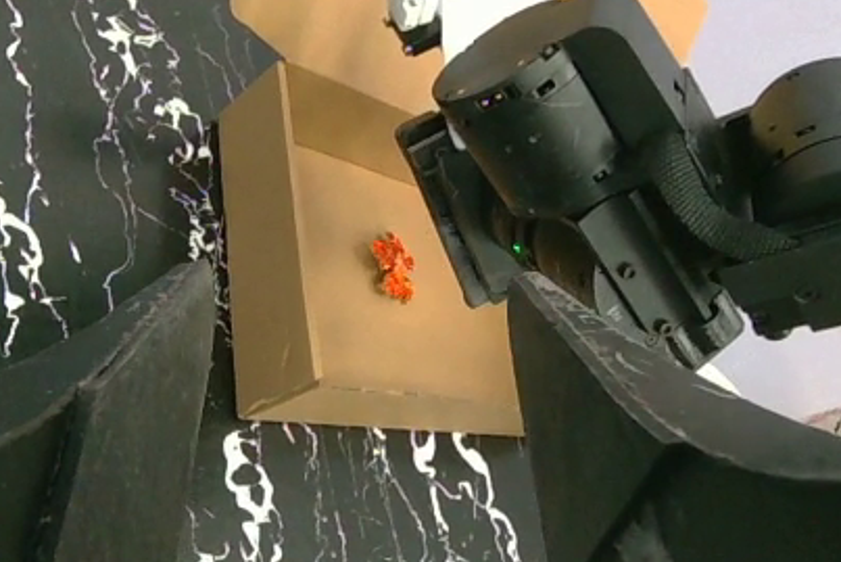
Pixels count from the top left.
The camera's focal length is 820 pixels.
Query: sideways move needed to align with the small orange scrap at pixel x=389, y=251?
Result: Right by 0.8 cm
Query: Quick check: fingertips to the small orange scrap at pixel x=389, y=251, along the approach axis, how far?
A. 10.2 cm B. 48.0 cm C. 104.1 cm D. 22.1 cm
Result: D
